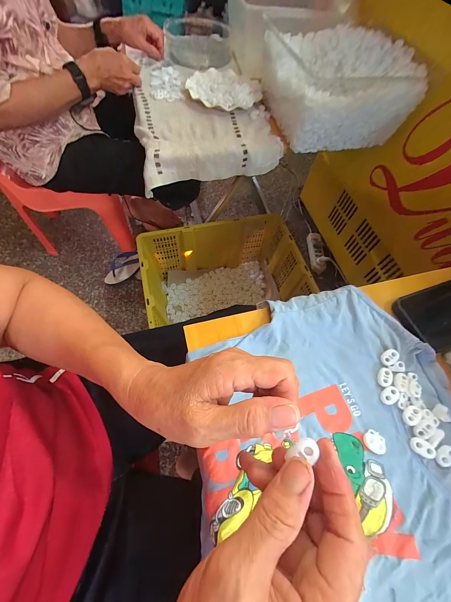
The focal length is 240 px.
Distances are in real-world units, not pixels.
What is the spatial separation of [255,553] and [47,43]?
940 mm

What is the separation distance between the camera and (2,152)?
57.4 cm

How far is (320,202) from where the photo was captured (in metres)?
1.027

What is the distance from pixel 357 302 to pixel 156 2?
2.294m

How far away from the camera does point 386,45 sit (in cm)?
52.0

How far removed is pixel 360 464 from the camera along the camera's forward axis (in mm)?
245

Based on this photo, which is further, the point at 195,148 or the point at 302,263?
the point at 302,263

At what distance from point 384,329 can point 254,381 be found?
239 mm

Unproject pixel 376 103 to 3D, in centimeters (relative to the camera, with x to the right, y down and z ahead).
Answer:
(30.0, -39.3, 47.5)

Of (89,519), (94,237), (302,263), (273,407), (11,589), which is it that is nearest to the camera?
(273,407)

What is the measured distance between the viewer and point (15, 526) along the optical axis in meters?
0.201

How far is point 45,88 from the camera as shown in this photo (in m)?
0.557

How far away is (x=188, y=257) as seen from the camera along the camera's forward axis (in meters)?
0.843

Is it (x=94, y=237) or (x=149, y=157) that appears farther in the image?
(x=94, y=237)

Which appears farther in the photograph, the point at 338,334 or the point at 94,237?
the point at 94,237

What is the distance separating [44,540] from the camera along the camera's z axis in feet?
0.720

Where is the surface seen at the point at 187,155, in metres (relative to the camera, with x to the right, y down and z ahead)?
(-0.082, -0.315, 0.516)

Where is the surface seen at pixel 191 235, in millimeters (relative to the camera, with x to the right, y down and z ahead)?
(-111, -210, 772)

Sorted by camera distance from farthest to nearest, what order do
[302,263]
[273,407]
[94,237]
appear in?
[94,237], [302,263], [273,407]

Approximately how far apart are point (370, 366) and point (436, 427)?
83mm

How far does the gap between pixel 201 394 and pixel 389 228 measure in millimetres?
832

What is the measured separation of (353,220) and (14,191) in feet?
3.493

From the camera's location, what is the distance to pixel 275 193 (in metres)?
1.167
